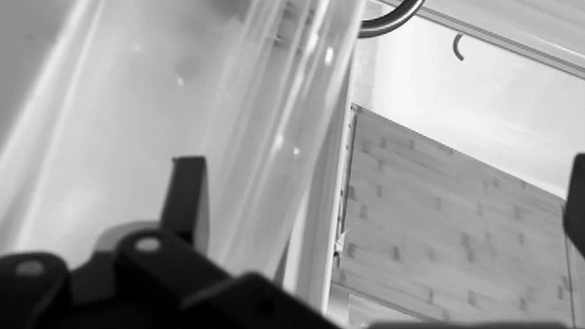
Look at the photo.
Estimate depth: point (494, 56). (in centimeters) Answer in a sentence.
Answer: Its depth is about 143.4 cm.
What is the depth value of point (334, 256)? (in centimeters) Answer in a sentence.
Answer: It's 90.4 cm away.
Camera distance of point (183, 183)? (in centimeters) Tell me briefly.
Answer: 14.0 cm from the camera.
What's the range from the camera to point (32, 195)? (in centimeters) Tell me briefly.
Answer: 15.0 cm or so.
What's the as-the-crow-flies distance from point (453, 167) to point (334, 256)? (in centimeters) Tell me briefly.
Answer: Best guess: 27.4 cm.
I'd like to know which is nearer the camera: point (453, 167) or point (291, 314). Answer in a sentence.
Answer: Point (291, 314) is in front.
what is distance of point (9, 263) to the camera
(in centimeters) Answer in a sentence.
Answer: It's 10.6 cm away.
